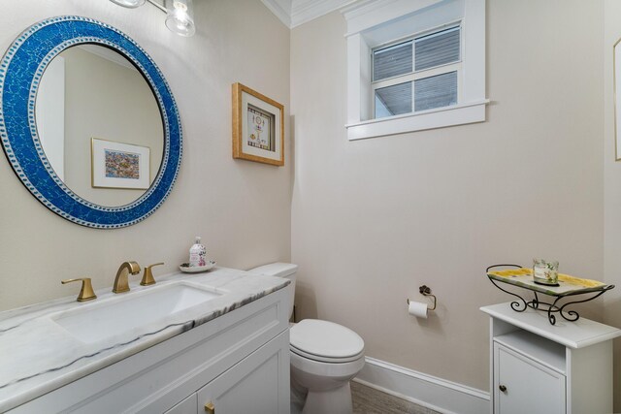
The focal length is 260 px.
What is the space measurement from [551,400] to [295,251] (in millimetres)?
1562

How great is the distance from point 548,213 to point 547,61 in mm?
764

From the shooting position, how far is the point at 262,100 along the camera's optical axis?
5.75ft

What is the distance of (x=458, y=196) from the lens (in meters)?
1.51

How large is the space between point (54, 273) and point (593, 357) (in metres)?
1.98

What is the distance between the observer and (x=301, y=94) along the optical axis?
2049mm

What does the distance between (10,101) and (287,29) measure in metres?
1.83

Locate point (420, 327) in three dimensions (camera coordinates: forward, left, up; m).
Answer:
(1.62, -0.69, -0.75)

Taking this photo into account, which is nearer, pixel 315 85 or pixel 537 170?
pixel 537 170

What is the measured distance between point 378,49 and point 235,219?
159 centimetres

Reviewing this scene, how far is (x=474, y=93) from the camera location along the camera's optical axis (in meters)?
1.44

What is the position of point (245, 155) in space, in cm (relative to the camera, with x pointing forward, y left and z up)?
(162, 41, 32)

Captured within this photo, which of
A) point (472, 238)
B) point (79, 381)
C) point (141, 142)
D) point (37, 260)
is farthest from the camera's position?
point (472, 238)

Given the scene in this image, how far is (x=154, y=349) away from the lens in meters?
0.65

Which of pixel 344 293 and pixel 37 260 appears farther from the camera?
pixel 344 293

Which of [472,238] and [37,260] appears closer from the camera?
[37,260]

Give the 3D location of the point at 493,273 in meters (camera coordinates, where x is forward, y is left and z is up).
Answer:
(1.23, -0.87, -0.32)

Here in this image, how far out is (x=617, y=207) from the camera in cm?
112

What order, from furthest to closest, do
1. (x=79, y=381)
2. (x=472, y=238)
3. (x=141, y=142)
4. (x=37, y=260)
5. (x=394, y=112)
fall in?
(x=394, y=112)
(x=472, y=238)
(x=141, y=142)
(x=37, y=260)
(x=79, y=381)

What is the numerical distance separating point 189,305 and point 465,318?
1.47 metres

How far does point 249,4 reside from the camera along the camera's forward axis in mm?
1703

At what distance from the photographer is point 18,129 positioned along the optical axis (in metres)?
0.81

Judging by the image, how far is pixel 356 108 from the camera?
179 centimetres
